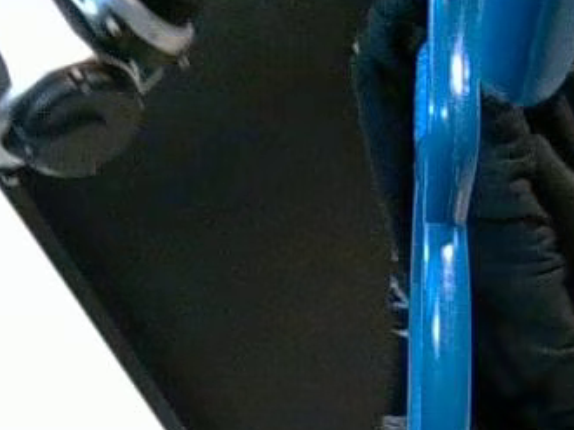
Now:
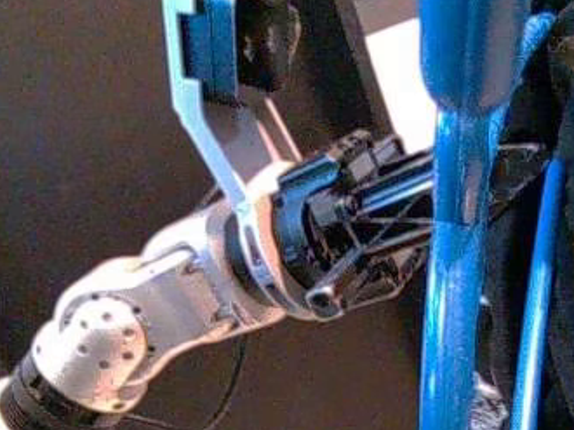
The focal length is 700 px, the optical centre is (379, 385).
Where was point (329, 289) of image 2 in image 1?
moved
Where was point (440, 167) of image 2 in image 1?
on the gripper
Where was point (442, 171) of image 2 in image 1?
on the gripper
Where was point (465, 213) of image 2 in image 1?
moved
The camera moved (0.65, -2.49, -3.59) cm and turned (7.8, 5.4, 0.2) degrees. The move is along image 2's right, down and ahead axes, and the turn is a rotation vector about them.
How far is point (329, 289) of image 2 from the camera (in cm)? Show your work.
Same point in image 1: it moved, so can't triangulate
Depth by eye: about 27.5 cm
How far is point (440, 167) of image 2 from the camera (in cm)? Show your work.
Same point in image 1: it moves with the camera, so can't triangulate
Depth by eye: about 7.5 cm
